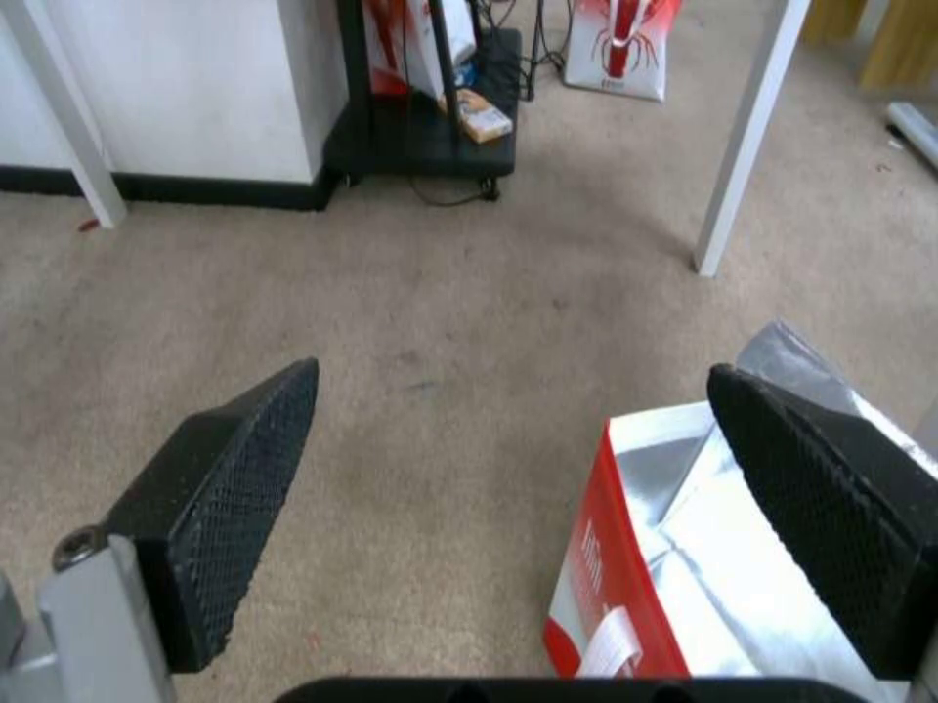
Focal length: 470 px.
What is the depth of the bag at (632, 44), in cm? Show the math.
Physical size ≈ 26.7 cm
Opposite edges: (571, 33), (665, 50)
Size in pixels = √((665 − 571)² + (50 − 33)²) = 96 px
Distance = focal length × physical size / size in pixels = 470 × 26.7 / 96 = 130.7 cm
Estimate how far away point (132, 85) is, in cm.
91.6
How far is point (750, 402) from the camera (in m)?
0.104
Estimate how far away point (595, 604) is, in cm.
34.9
